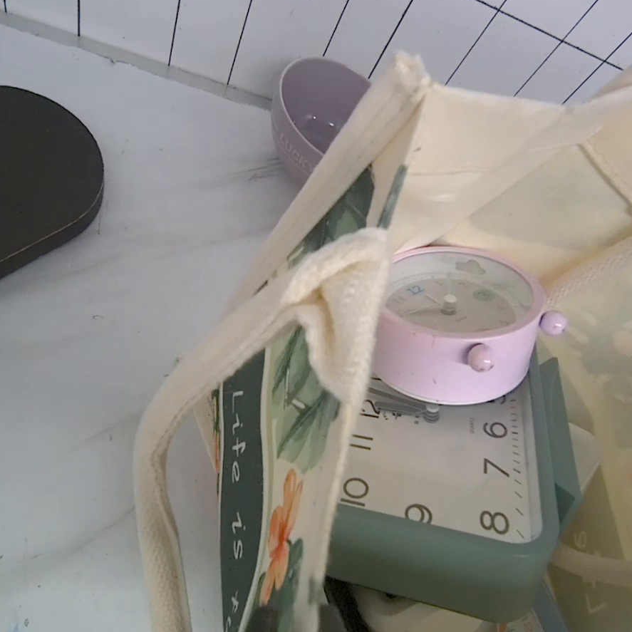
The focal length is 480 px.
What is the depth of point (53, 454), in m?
0.28
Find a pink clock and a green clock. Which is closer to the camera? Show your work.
Pink clock: at (463, 313), depth ~ 20.9 cm
Green clock: at (458, 494), depth ~ 18.6 cm
Comparison: 18.6 < 20.9
Closer to the camera: green clock
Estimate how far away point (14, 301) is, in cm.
30.7
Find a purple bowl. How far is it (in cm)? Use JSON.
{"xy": [320, 91], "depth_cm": 43.3}
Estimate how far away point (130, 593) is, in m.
0.27
